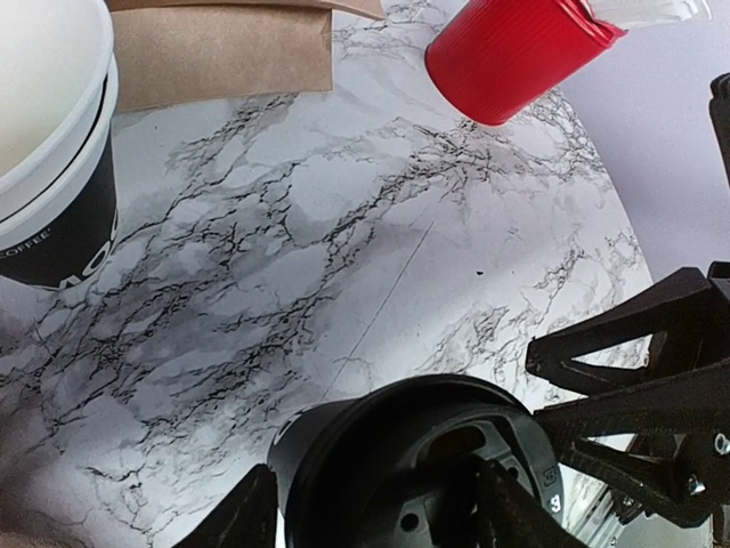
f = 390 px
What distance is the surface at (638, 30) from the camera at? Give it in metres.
0.354 m

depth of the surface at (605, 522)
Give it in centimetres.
28.8 cm

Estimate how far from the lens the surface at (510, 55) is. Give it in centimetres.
24.8 cm

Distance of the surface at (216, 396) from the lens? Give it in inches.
6.9 in

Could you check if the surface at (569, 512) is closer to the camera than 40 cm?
yep

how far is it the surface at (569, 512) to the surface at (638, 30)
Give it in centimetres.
57.5 cm

